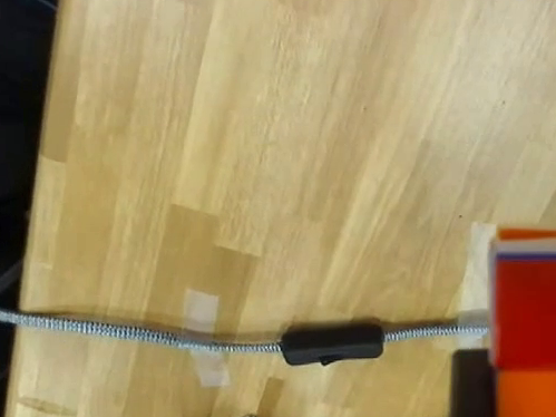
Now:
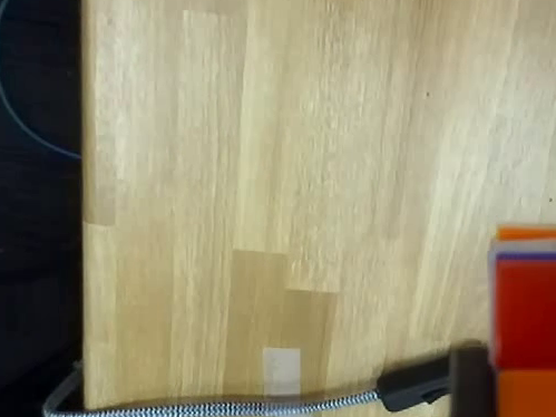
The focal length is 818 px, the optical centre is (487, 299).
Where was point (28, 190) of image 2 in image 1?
[4, 33]
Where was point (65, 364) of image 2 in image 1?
[16, 208]
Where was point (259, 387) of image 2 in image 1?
[177, 320]
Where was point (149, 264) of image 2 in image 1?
[93, 202]
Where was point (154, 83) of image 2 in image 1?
[120, 52]
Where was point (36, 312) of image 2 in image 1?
out of view
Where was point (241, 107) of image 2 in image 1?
[196, 87]
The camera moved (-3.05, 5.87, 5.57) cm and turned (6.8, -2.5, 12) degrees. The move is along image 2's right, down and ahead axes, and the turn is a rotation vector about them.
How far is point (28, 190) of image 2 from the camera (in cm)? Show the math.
In image 1: (4, 33)
Lens distortion: small
Without the rotation = (4, 33) rotated by (-6.8, 2.5, -12) degrees = (29, 238)
Parallax in y = 238 - 190 = 48 px
Pixels from centre = 238 - 299 = -61 px
Depth = (focal length * move down - pixels from centre * move ahead) / parallax = (818 * 5.87 - (-61) * 5.57) / 48 = (4801.66 - (-339.77)) / 48 = 5141.43 / 48 = 107.1 cm
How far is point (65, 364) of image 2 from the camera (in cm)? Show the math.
In image 1: (16, 208)
Lens distortion: small
Without the rotation = (16, 208) rotated by (-6.8, 2.5, -12) degrees = (63, 400)
Parallax in y = 400 - 364 = 36 px
Pixels from centre = 400 - 299 = 101 px
Depth = (focal length * move down - pixels from centre * move ahead) / parallax = (818 * 5.87 - 101 * 5.57) / 36 = (4801.66 - 562.57) / 36 = 4239.09 / 36 = 117.8 cm
